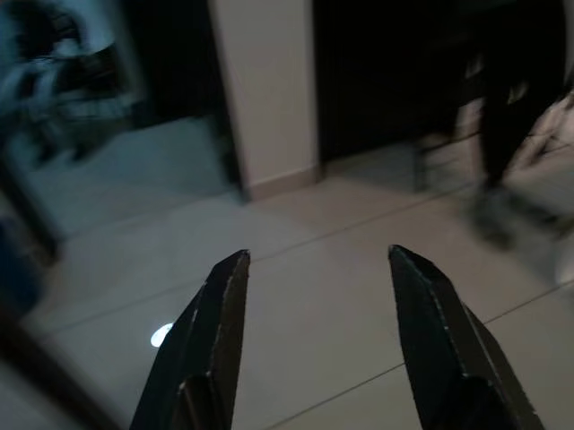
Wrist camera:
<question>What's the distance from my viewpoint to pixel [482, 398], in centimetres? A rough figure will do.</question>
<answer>6 centimetres</answer>
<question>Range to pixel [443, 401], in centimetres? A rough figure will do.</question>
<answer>7 centimetres</answer>
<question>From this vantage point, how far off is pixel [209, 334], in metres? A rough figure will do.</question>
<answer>0.07 metres</answer>
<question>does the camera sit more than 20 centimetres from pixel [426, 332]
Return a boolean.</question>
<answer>false</answer>
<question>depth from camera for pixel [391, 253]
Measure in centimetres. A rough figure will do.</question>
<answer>11 centimetres</answer>
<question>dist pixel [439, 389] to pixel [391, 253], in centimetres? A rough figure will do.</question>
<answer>4 centimetres</answer>
